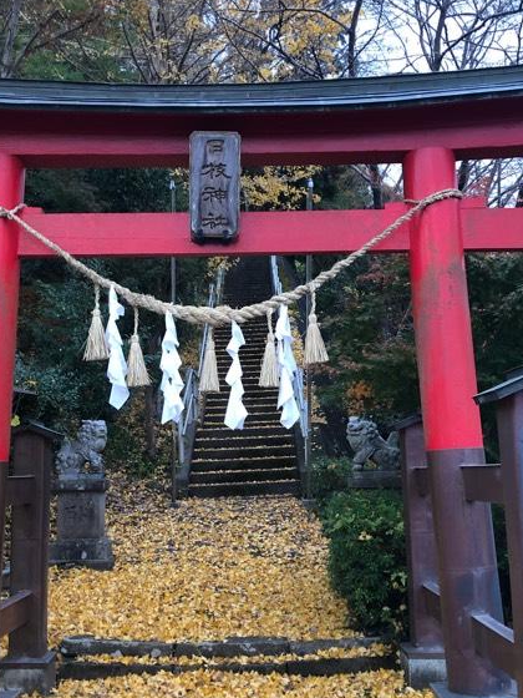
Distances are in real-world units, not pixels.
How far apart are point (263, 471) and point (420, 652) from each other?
7010 mm

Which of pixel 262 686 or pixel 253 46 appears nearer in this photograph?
pixel 262 686

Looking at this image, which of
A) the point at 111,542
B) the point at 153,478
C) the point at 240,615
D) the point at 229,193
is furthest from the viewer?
the point at 153,478

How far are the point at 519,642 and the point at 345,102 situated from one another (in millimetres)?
3441

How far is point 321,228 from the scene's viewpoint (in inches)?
197

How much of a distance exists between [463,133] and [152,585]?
555cm

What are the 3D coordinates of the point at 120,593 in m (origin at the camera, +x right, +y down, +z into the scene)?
(-1.52, 2.64, 7.47)

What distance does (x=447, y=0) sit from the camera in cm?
1025

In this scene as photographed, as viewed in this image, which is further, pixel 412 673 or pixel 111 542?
pixel 111 542

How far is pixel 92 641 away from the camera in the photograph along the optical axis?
5817 millimetres

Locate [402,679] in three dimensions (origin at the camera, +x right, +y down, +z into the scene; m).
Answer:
(1.07, 2.52, 5.36)

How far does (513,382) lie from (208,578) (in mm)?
5465

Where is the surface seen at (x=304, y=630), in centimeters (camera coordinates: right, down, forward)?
(38, 251, 626)

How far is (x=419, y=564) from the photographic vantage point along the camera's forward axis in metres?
5.39

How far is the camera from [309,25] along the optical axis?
38.5 feet

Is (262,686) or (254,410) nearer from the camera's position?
(262,686)

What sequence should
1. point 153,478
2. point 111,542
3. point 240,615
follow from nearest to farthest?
1. point 240,615
2. point 111,542
3. point 153,478

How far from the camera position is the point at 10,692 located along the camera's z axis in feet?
14.5

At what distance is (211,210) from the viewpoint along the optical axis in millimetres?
4852

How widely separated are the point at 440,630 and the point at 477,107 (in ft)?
12.4

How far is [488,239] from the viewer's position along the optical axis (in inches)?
197

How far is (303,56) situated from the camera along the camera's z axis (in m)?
12.0

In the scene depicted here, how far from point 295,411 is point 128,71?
39.7 ft
